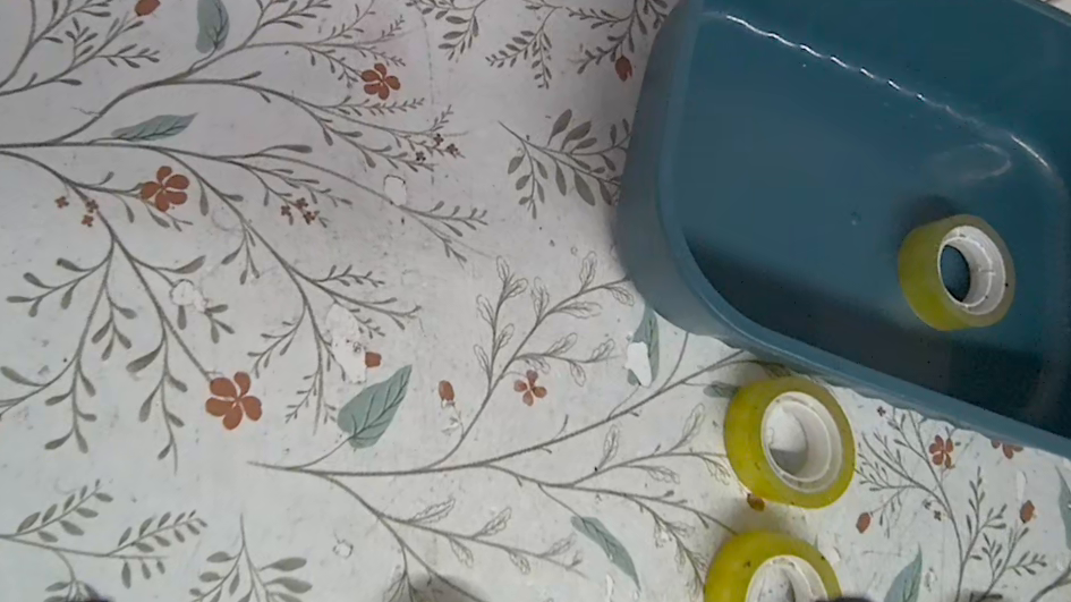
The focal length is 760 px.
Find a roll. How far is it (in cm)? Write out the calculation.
Pixel: (788, 430)
Endpoints: (725, 441), (853, 441)
Apparent size = 853 - 725 = 128 px
Physical size: about 5.3 cm
Depth = focal length * physical size / apparent size = 760 * 5.3 / 128 = 31.5 cm
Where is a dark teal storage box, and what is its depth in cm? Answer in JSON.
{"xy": [870, 94], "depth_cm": 36.0}
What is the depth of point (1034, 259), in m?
0.361
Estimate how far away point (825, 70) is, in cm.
35.7
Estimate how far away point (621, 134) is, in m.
0.323
